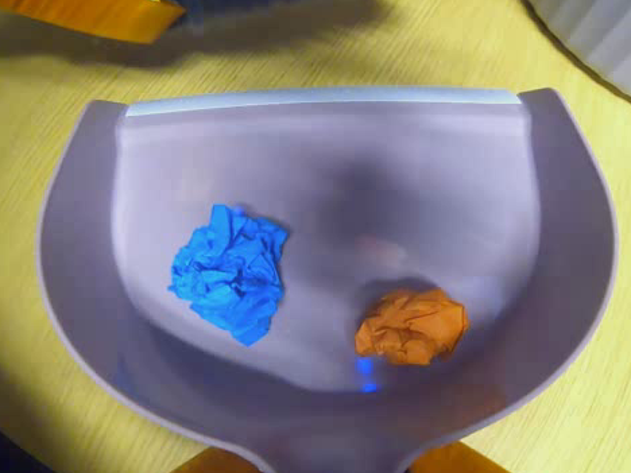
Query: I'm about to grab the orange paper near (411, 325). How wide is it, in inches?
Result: 1.6 inches
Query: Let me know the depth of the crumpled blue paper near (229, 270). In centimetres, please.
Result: 16.5 centimetres
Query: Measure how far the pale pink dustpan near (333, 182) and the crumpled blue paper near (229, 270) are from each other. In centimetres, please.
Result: 5.8 centimetres
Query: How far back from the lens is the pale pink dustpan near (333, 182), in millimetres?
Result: 175 millimetres
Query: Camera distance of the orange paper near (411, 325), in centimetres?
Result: 15.3 centimetres
